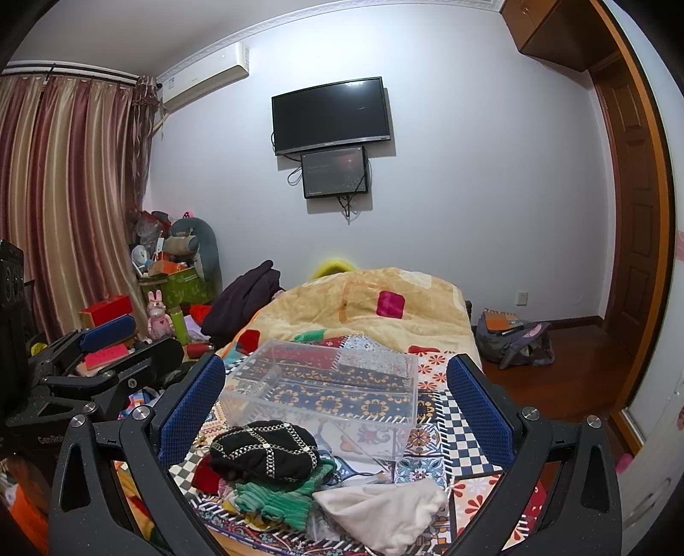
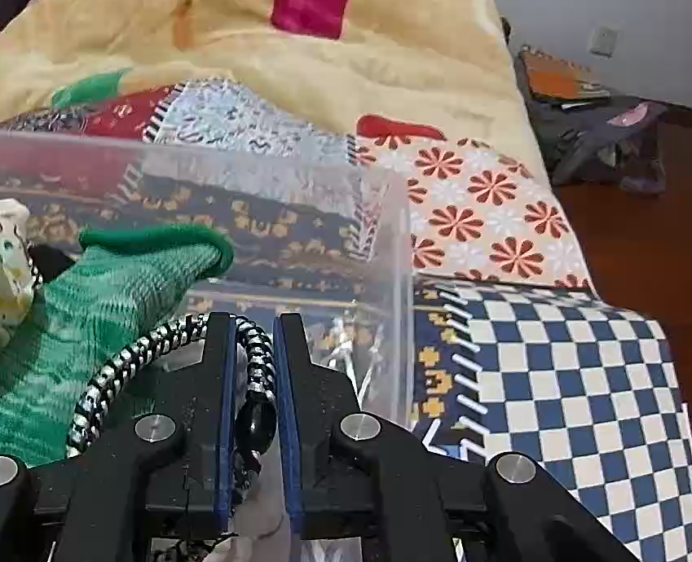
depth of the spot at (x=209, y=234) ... 16 centimeters.
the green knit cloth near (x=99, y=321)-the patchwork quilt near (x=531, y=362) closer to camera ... The green knit cloth.
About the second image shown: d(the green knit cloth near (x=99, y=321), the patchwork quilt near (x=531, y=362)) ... 19 centimeters.
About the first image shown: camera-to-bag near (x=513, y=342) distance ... 116 centimeters.
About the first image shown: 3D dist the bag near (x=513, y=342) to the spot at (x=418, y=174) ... 111 centimeters.
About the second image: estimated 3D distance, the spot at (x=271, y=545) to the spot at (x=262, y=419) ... 9 centimeters.
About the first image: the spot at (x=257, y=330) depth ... 82 centimeters.
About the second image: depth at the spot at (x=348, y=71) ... 49 centimeters.
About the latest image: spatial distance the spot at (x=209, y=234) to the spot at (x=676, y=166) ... 171 centimeters.
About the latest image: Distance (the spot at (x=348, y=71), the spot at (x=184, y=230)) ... 39 centimeters.
